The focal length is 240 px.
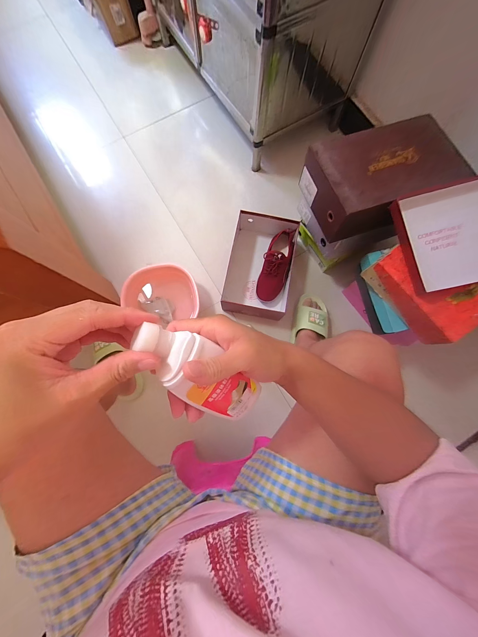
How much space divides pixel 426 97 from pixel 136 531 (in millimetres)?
1283

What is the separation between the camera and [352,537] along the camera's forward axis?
0.719ft

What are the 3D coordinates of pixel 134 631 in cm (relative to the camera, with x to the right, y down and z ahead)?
(-7.1, 21.3, 16.1)

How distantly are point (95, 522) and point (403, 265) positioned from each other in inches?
27.79

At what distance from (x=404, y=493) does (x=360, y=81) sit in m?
1.35

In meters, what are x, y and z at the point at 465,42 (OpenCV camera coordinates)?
(0.592, -0.721, 0.618)

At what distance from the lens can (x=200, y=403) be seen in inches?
8.24

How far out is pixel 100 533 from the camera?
0.989ft

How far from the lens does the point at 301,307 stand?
790mm

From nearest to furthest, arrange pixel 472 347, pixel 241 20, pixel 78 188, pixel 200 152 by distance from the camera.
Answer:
pixel 241 20 → pixel 472 347 → pixel 78 188 → pixel 200 152

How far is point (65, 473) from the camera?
29.5 cm

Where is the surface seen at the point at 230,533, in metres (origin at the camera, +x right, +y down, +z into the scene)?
(-0.009, 0.222, 0.245)

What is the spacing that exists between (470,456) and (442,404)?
0.20 meters

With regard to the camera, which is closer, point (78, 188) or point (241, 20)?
point (241, 20)

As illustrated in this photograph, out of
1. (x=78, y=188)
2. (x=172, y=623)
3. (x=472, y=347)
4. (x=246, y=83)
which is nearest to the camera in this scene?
(x=172, y=623)

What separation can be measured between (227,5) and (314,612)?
1170 millimetres

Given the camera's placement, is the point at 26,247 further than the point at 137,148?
No

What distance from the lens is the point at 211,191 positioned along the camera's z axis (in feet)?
3.11

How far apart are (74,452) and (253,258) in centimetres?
75.3

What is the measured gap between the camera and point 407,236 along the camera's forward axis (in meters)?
0.49

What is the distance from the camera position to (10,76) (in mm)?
1012

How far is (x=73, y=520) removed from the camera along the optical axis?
291mm

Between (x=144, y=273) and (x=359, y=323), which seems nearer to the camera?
(x=144, y=273)
